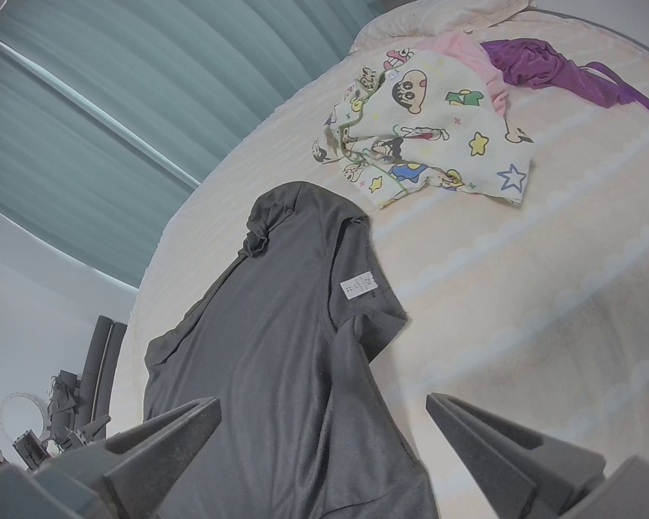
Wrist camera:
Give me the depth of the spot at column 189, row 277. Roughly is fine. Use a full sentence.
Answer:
From where the picture was taken, the spot at column 189, row 277 is about 0.54 meters away.
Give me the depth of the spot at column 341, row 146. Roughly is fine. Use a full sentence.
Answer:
From where the picture was taken, the spot at column 341, row 146 is about 0.31 meters away.
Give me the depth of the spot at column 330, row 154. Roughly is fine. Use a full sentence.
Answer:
From where the picture was taken, the spot at column 330, row 154 is about 0.36 meters away.
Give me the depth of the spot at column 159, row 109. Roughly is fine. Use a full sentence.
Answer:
From where the picture was taken, the spot at column 159, row 109 is about 1.07 meters away.
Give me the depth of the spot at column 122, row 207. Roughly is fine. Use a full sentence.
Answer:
From where the picture was taken, the spot at column 122, row 207 is about 1.44 meters away.
